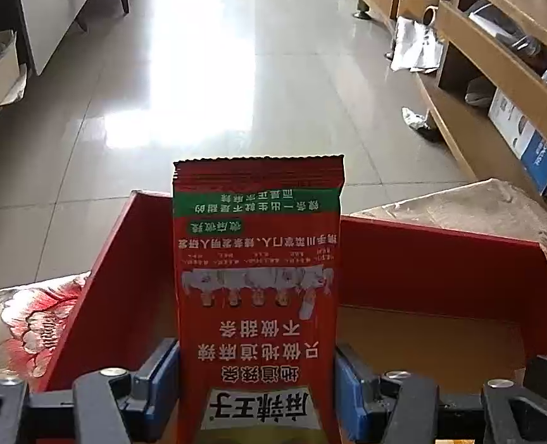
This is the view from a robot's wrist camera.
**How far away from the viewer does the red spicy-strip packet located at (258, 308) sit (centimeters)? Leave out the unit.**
13.9

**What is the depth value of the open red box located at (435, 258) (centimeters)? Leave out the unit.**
26.1

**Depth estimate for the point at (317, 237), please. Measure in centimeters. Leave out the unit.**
14.6

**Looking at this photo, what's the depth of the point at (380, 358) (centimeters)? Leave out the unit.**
26.7

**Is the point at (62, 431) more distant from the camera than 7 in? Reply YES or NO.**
NO

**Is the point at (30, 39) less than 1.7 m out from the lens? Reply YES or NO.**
YES

